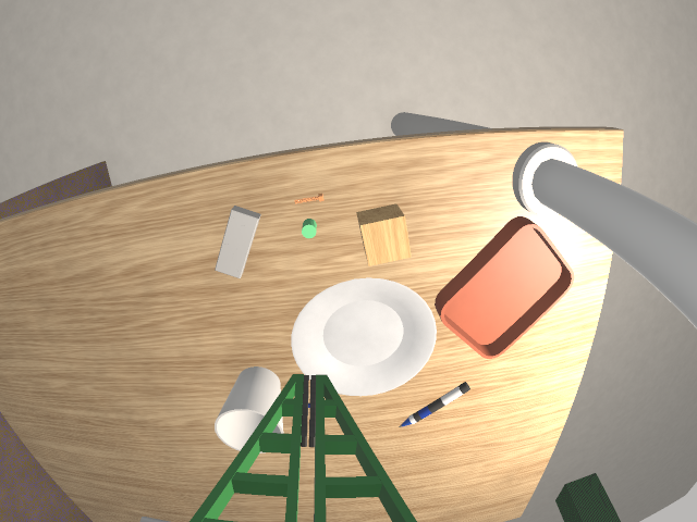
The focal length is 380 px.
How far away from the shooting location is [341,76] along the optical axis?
111.5 cm

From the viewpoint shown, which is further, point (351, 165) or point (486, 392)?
point (486, 392)

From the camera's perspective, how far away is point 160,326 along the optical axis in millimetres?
471

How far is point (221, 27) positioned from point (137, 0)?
0.340m

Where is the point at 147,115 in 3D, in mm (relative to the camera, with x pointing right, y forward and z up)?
(-680, 1108, 506)

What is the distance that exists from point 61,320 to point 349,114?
101.0 centimetres

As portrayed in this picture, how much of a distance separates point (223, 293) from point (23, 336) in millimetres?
407

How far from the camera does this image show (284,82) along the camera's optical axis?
3.639ft

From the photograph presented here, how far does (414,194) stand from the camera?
418mm

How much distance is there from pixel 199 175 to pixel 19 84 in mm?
1403

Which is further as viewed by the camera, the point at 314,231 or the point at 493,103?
the point at 493,103

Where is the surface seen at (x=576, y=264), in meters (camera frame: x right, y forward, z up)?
(0.322, 0.470, -0.005)

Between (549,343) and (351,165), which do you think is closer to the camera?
(351,165)

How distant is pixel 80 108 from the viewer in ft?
3.481

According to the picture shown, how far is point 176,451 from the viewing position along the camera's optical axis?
1.918 feet

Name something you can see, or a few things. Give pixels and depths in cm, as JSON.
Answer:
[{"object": "block", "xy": [237, 241], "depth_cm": 40.8}, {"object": "tray", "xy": [504, 288], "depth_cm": 47.3}, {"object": "cap", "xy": [309, 228], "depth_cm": 40.4}, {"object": "marker", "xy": [437, 405], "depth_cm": 53.8}, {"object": "plate", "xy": [364, 336], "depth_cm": 48.7}, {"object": "cube", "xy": [383, 234], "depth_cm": 38.6}]

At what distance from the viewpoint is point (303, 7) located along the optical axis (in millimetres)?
1010

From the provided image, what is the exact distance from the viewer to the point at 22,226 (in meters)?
0.395
